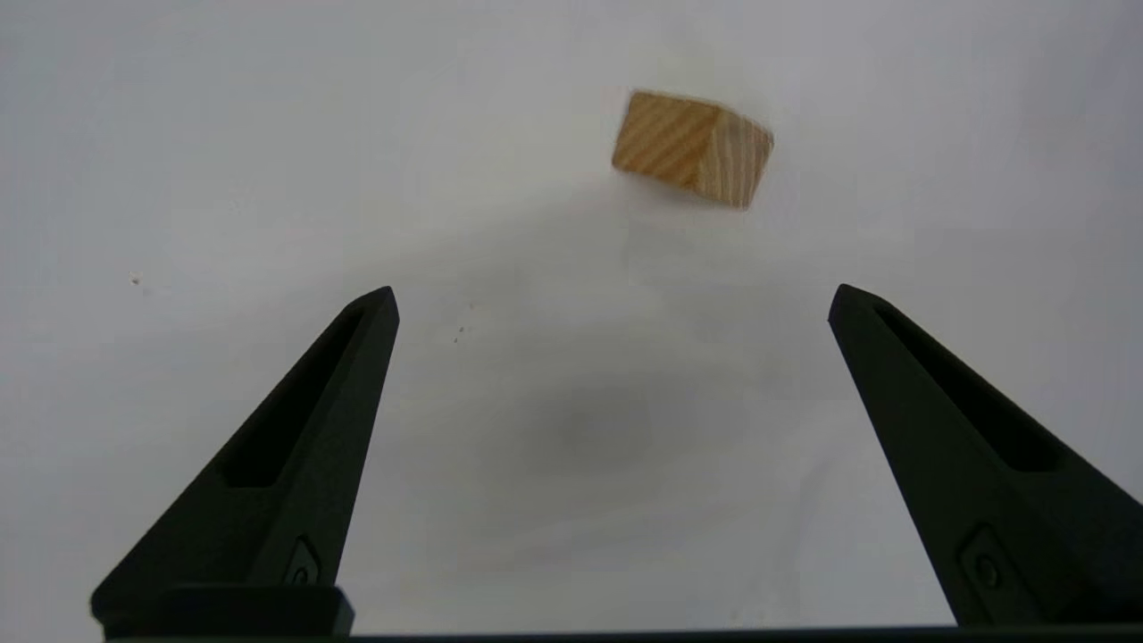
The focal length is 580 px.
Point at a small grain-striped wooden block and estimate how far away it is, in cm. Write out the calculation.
Position in the image: (688, 144)
Opposite edges: (623, 122), (763, 167)
Span in pixels = √((763 - 623)² + (167 - 122)²) = 147 px
Real span ≈ 4.7 cm
Depth = focal length × real span / span in pixels = 580 × 4.7 / 147 = 18.5 cm
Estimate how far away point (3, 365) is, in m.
0.21
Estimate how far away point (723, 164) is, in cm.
17.5
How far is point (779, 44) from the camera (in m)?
0.18
